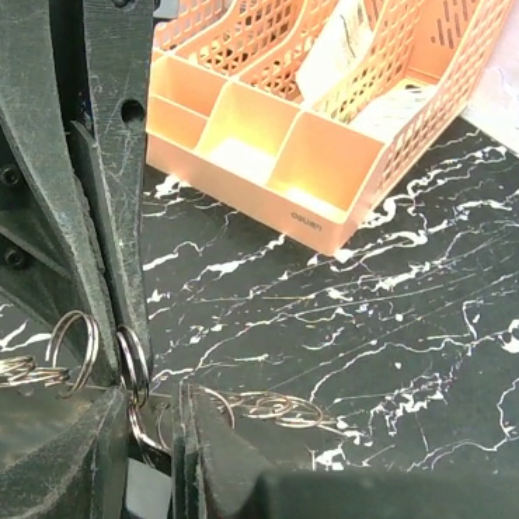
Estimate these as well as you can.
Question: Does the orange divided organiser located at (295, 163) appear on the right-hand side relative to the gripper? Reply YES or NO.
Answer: YES

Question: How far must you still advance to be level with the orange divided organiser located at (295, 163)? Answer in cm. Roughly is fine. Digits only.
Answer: 36

